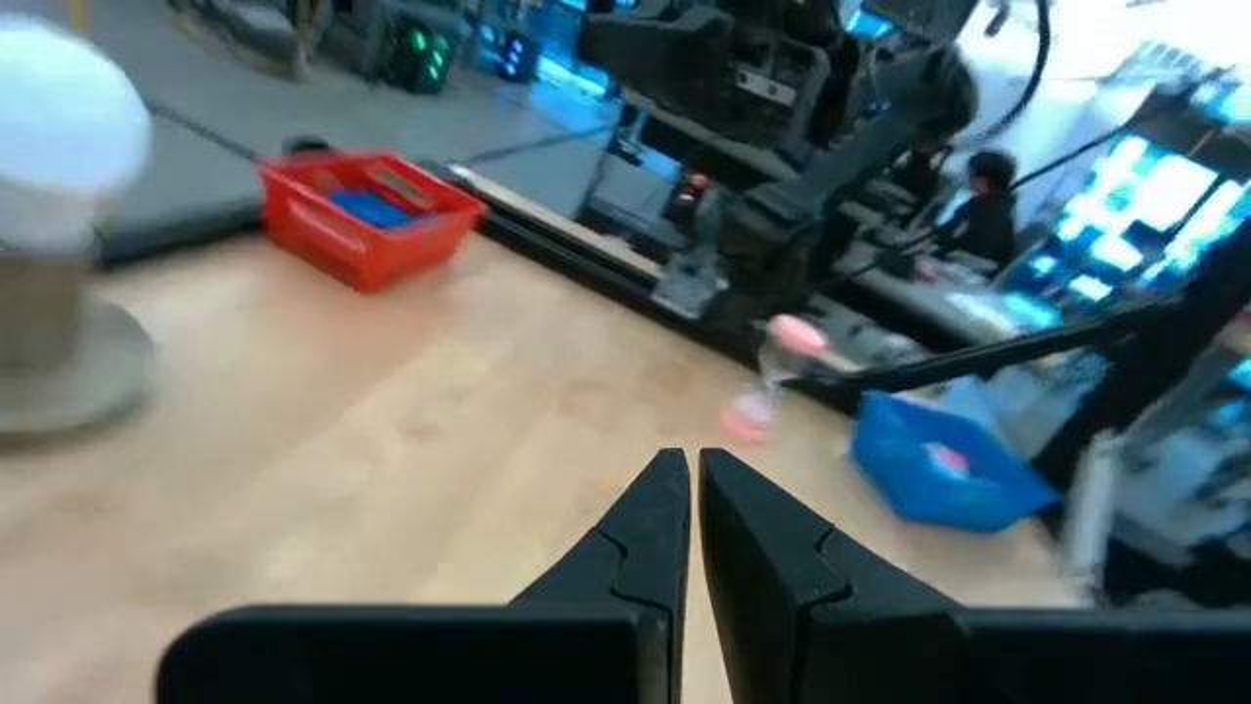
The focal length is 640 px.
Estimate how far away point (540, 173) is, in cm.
362.4
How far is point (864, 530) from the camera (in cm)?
47.5
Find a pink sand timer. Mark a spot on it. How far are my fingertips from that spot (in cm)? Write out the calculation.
Where the fingertips would meet: at (689, 469), depth ≈ 11.0 cm
Pink sand timer: at (792, 345), depth ≈ 48.2 cm
Forward = object depth - fingertip depth = 48.2 - 11.0 = 37.2 cm
Right of the fingertips ≈ 11.3 cm
Down from the fingertips ≈ -3.0 cm
Distance = √(forward² + right² + down²) = √(37.2² + 11.3² + (-3.0)²) = 39.0 cm
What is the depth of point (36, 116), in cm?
20.7
